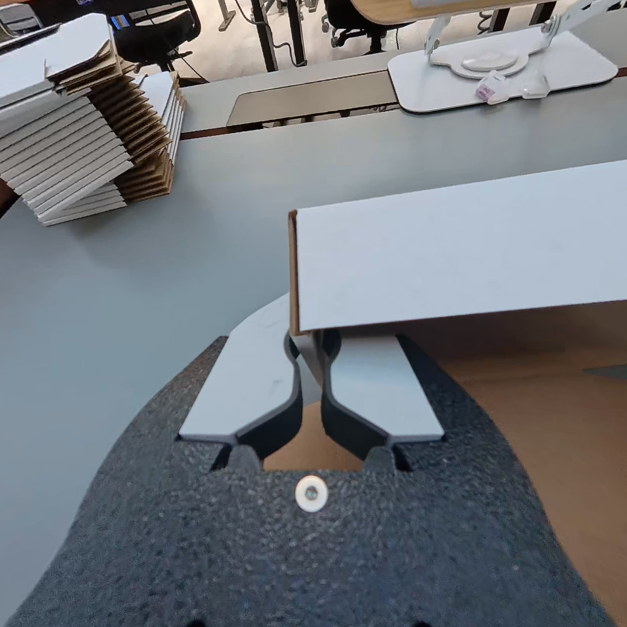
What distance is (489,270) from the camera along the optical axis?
78mm

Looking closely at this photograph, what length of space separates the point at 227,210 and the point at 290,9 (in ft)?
5.90

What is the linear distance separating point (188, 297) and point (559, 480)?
267 mm

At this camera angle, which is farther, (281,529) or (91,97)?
(91,97)

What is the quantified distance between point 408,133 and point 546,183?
0.847 feet

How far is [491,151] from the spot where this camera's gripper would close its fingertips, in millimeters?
255

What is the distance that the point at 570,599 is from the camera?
41 millimetres

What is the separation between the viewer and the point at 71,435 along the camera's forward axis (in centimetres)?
18.2

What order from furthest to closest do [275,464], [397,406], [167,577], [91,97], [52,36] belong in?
[52,36]
[91,97]
[275,464]
[397,406]
[167,577]

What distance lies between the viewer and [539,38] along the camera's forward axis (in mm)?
338

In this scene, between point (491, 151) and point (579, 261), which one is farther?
point (491, 151)

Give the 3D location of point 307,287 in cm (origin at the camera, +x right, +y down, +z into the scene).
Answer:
(-0.2, -0.8, 8.6)

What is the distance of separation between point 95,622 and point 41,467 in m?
0.21

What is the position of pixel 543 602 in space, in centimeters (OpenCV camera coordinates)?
(3.3, 4.1, 3.8)

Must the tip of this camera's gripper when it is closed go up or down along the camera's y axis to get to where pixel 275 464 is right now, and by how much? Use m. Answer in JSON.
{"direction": "down", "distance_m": 0.099}

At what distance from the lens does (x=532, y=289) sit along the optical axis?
0.07 meters

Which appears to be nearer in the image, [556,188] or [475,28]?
[556,188]

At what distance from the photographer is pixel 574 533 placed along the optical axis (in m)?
0.12

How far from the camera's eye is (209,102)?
0.41 metres

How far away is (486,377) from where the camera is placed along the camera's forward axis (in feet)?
0.52

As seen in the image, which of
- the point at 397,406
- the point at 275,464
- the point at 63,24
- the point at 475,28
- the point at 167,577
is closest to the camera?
the point at 167,577

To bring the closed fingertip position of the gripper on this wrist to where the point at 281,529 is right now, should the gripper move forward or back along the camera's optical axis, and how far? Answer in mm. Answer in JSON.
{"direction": "back", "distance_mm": 99}

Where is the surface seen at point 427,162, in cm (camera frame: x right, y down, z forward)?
(11.5, -15.2, 26.5)

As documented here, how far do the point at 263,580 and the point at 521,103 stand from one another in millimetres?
435

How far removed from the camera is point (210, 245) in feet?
0.83

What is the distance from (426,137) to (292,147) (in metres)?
0.15

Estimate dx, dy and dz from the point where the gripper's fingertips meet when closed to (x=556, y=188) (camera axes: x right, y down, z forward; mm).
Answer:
(81, -31, -55)
